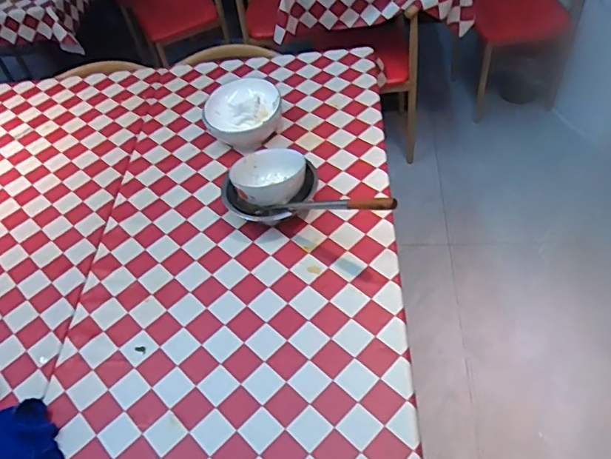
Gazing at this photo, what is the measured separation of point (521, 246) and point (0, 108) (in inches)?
66.49

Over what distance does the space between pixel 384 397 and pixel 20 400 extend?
60.4 cm

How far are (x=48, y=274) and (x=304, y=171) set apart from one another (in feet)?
1.802

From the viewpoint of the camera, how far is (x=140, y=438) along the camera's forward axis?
0.791 m

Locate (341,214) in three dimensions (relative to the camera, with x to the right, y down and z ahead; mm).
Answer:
(72, -30, 1022)

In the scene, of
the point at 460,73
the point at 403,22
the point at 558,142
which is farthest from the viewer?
the point at 460,73

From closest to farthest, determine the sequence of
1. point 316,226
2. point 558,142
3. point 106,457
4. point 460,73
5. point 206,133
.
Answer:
point 106,457, point 316,226, point 206,133, point 558,142, point 460,73

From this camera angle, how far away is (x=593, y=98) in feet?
6.555

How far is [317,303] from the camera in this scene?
90.5cm

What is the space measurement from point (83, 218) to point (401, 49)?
124.2 cm

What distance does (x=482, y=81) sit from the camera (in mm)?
2150

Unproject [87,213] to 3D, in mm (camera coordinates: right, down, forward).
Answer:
(-481, -35, 1132)

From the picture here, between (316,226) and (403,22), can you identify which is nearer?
(316,226)

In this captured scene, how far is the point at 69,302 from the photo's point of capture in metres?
0.970

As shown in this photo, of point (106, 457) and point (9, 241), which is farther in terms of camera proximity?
point (9, 241)

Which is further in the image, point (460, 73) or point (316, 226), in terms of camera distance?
point (460, 73)

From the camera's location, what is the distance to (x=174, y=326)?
0.916 meters

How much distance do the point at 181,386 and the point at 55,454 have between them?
206 mm

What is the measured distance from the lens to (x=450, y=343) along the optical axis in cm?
165.6

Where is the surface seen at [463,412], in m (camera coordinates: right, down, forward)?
(0.462, 0.536, 1.500)

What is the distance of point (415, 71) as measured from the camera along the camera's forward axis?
5.926 ft

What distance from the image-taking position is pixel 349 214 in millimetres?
1021

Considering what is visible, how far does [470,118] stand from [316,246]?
5.357 ft
